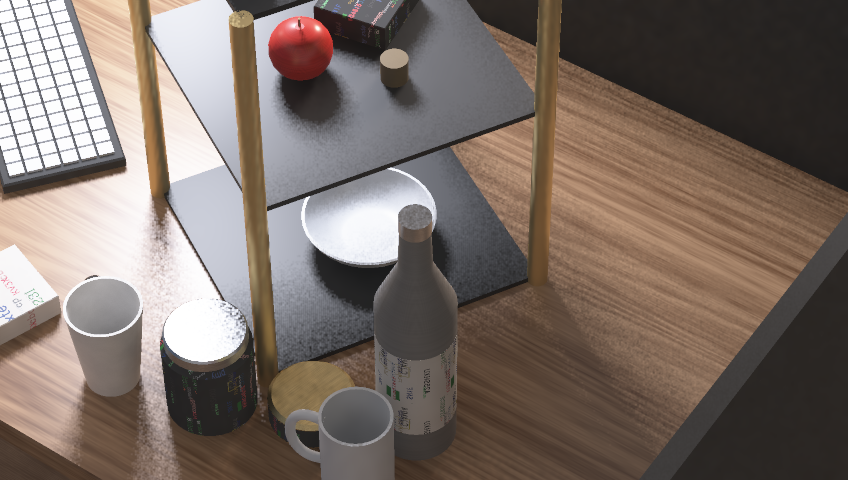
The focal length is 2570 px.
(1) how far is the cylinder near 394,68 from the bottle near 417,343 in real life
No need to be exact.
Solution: It's about 1 ft.
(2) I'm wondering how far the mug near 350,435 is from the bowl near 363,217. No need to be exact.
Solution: roughly 1 ft
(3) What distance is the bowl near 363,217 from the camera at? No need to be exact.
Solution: Approximately 9 ft.
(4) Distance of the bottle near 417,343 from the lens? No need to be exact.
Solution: Depth: 8 ft.
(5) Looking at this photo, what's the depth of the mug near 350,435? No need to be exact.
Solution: Estimated at 8 ft.
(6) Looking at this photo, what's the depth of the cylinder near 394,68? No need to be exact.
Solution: Approximately 8 ft.
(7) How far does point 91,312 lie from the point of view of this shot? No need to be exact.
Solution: About 8 ft.
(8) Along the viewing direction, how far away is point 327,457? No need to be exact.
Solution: 8 ft or so.
